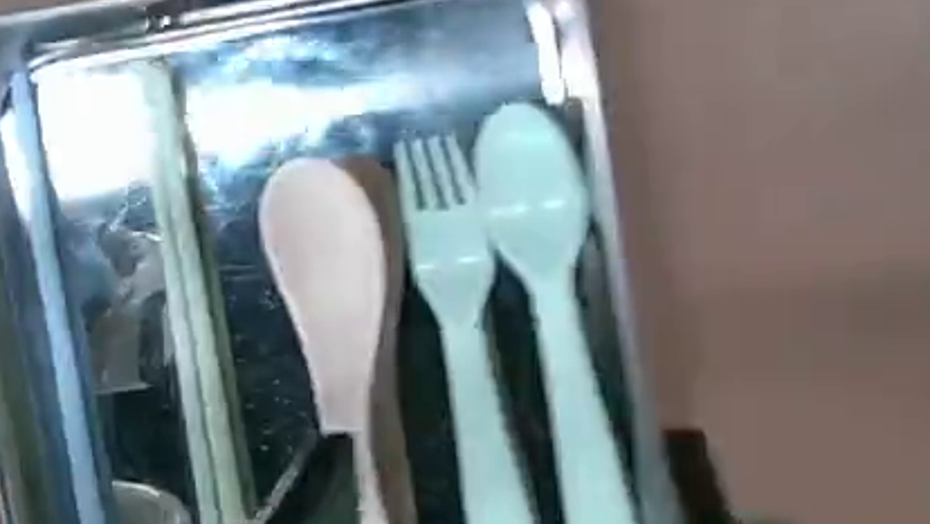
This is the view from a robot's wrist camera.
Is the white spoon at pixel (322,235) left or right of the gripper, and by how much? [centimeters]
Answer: left: 6.4
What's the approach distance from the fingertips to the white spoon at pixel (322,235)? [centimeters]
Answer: 11.0
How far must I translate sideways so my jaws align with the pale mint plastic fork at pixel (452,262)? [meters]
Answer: left: 0.026
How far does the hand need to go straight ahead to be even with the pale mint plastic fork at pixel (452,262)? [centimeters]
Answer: 11.8
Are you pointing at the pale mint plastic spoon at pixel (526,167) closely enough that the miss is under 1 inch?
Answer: no
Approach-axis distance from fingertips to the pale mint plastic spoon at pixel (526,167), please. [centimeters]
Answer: 11.6
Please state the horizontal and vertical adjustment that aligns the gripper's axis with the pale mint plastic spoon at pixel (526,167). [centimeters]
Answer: left: 0.3, up: 3.7
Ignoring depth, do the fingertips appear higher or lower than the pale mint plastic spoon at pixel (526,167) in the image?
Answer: lower
